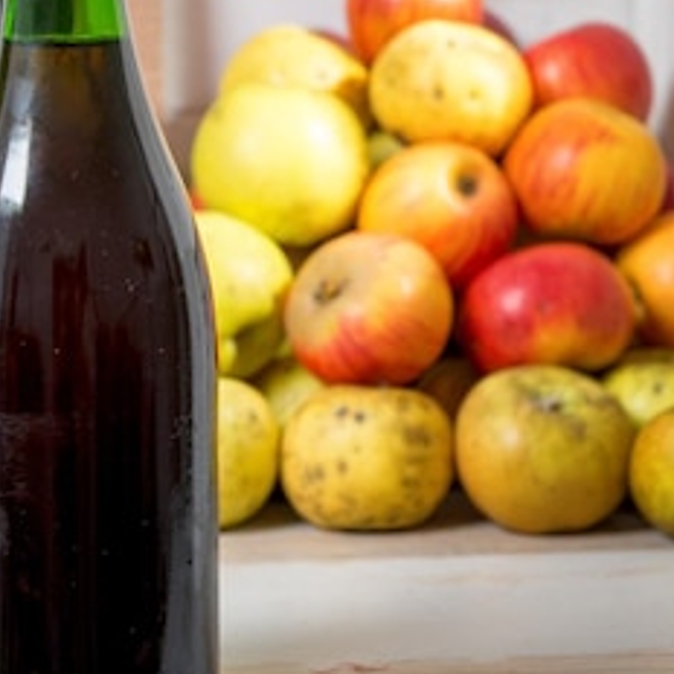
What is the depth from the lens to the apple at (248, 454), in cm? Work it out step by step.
Opposite edges: (234, 378), (234, 528)
True span across the view ≈ 8.0 cm
Apparent span = 528 - 378 = 150 px
Focal length ≈ 2390 px
Depth = focal length · true span / apparent span = 2390 · 8.0 / 150 = 127.5 cm
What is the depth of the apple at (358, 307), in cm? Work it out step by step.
Opposite edges: (283, 307), (454, 307)
True span across the view ≈ 9.2 cm
Apparent span = 454 - 283 = 171 px
Depth = focal length · true span / apparent span = 2390 · 9.2 / 171 = 128.6 cm
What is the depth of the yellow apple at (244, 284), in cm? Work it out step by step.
Opposite edges: (223, 213), (248, 377)
True span across the view ≈ 9.3 cm
Apparent span = √((248 - 223)² + (377 - 213)²) = 166 px
Depth = focal length · true span / apparent span = 2390 · 9.3 / 166 = 133.9 cm
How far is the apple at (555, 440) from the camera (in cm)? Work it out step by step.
Opposite edges: (454, 442), (633, 442)
True span across the view ≈ 9.3 cm
Apparent span = 633 - 454 = 179 px
Depth = focal length · true span / apparent span = 2390 · 9.3 / 179 = 124.2 cm
